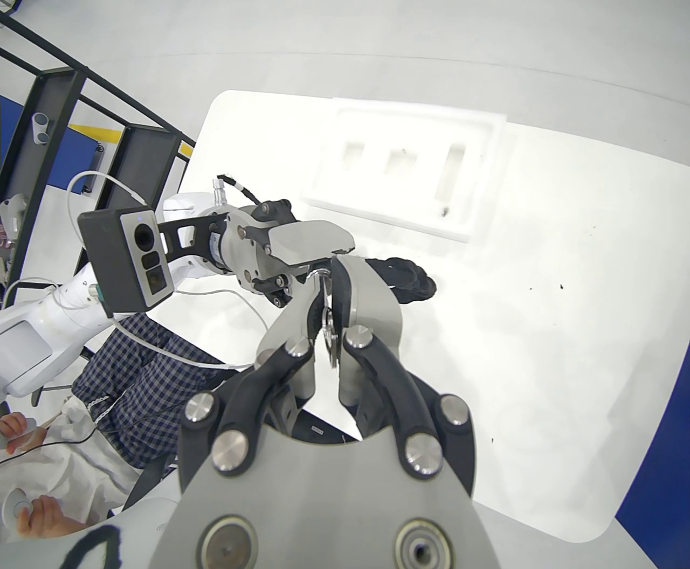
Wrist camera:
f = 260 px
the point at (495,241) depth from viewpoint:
16.3 inches
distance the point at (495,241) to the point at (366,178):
9.6 inches
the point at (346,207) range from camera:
18.2 inches
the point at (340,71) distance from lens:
49.5 inches
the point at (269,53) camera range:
55.6 inches
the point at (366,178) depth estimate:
18.0 inches
